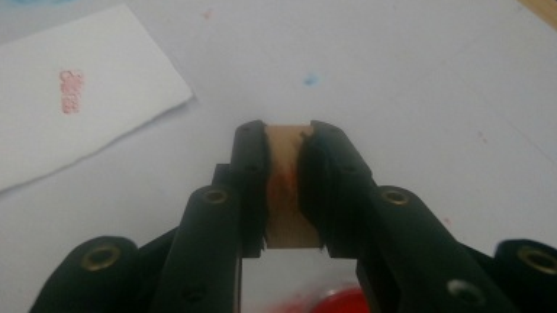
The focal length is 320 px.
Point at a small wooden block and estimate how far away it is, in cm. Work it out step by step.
Location: (286, 183)
Edge pixels: (291, 125), (293, 248)
Span in pixels = sqrt((293 - 291)^2 + (248 - 125)^2) = 123 px
True span ≈ 4.0 cm
Distance from the camera = focal length * true span / span in pixels = 320 * 4.0 / 123 = 10.4 cm
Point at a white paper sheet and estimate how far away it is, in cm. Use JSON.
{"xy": [39, 125], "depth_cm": 18.2}
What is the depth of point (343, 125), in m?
0.22
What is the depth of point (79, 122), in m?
0.19
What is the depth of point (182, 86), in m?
0.20
